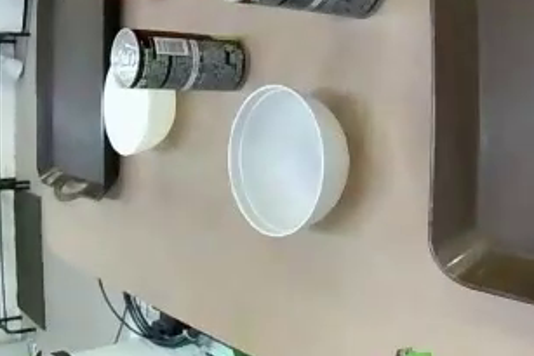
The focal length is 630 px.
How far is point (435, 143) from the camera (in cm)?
36.4
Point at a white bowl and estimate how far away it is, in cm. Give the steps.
Location: (286, 153)
Endpoints: (288, 87), (288, 235)
Apparent size = 235 − 87 = 148 px
Actual size ≈ 11.3 cm
Depth = focal length × actual size / apparent size = 630 × 11.3 / 148 = 48.1 cm
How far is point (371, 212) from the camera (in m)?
0.45
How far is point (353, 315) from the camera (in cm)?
46.6
